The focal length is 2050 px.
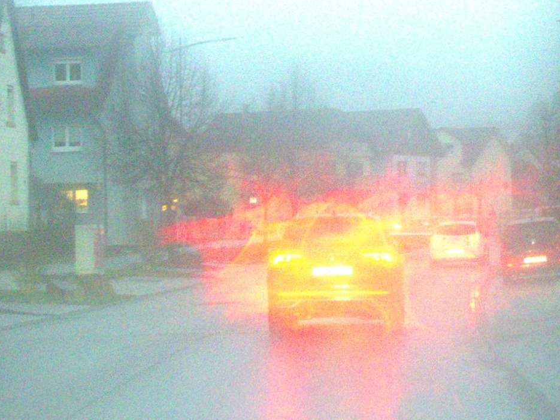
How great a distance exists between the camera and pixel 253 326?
26.6m

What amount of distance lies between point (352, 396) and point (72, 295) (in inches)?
681

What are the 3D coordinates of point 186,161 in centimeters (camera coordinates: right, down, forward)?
(-322, -166, 7060)

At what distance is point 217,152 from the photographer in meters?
70.4

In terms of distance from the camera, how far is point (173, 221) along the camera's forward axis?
5955 cm

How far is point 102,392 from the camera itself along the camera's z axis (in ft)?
58.5

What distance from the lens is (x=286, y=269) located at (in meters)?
26.6

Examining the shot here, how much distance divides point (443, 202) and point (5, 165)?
14.9m

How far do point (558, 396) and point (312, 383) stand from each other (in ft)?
33.3

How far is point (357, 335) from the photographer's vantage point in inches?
1042

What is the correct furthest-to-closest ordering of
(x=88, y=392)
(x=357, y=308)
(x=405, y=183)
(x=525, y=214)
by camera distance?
(x=405, y=183)
(x=525, y=214)
(x=357, y=308)
(x=88, y=392)

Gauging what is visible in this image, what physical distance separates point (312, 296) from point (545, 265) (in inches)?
855

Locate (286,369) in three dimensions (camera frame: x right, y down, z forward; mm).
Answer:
(86, 2053, 26476)

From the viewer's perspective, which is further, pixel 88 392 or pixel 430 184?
pixel 430 184

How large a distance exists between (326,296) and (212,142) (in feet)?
144

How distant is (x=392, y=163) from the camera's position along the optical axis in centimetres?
6977

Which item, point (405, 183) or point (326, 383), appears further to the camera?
point (405, 183)

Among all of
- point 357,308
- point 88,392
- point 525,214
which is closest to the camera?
point 88,392

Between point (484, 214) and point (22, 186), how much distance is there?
18071 mm

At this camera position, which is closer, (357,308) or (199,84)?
(357,308)

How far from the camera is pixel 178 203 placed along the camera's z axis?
70243mm

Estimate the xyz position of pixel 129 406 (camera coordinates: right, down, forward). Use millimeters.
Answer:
(-1265, 1642, 17244)

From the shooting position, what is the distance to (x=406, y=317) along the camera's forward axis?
2646 centimetres
